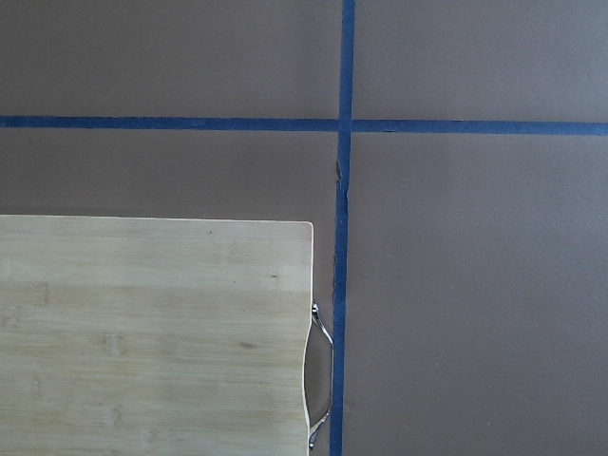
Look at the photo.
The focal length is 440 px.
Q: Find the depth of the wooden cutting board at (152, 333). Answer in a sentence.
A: The wooden cutting board at (152, 333) sits 35 cm from the camera.
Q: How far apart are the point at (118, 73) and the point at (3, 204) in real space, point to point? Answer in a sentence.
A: Between the point at (118, 73) and the point at (3, 204), the distance is 15 cm.
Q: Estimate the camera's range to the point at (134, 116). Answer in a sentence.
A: The distance from the camera to the point at (134, 116) comes out to 37 cm.
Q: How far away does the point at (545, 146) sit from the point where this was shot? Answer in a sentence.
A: The point at (545, 146) lies at roughly 35 cm from the camera.
